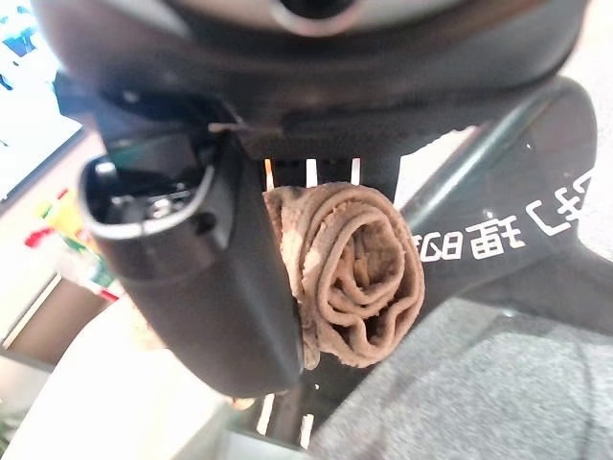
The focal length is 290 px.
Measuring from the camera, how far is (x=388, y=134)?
0.213 ft

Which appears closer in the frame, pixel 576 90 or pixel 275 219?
pixel 275 219

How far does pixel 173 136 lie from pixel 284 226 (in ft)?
0.130

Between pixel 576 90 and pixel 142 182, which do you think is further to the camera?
pixel 576 90

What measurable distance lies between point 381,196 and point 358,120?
0.029m

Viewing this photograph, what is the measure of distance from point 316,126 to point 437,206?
154mm

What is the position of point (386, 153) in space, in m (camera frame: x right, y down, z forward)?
(0.020, -0.022, 0.074)

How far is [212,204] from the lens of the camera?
0.200 ft

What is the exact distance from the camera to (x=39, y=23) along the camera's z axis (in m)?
0.043

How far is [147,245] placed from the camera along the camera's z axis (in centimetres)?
5.9

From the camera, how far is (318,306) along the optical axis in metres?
0.085

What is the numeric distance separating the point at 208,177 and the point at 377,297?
56 mm

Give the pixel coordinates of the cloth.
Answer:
(347,271)

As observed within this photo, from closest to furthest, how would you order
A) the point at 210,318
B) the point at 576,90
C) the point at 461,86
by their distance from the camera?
1. the point at 461,86
2. the point at 210,318
3. the point at 576,90

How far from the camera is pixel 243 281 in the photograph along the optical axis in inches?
2.85

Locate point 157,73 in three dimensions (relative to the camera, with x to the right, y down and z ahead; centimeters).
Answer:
(-2.7, -3.0, 5.2)

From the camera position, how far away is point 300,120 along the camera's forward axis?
0.200 ft

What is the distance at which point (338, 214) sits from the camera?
84mm
